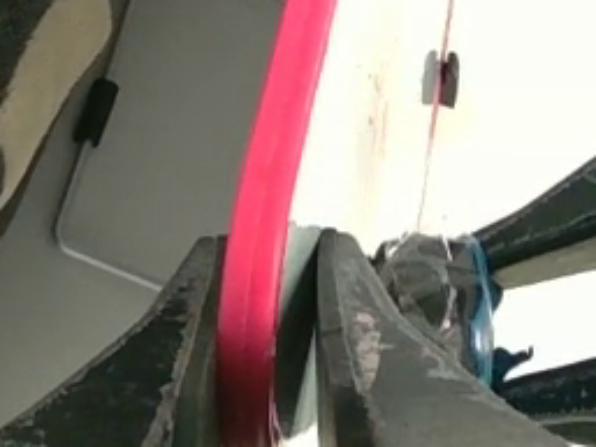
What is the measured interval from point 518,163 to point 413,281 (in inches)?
14.98

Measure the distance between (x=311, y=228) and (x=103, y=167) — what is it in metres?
0.256

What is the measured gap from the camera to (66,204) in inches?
14.20

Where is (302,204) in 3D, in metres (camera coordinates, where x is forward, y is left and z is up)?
(0.122, -0.001, 0.002)

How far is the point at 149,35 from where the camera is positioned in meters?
0.408

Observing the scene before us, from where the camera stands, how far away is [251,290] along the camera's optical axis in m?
0.111

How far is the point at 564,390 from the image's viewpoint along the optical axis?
17.0cm

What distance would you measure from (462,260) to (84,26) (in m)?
0.122

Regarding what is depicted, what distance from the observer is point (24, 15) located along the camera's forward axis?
0.690 feet

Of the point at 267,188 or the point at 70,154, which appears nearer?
the point at 267,188

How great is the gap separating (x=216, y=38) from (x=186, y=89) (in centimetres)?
3.3

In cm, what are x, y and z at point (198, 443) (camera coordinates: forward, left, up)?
(7.7, 0.8, -1.6)

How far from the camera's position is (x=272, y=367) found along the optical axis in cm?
9.6

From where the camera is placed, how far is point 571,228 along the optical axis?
0.171m

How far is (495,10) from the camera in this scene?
0.565 metres

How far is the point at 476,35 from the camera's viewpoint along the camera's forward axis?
54.7 centimetres

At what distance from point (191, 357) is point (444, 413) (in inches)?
1.05

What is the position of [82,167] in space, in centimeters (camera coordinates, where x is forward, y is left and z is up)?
(37.0, 8.0, 2.1)

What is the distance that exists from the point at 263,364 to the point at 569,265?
0.348ft
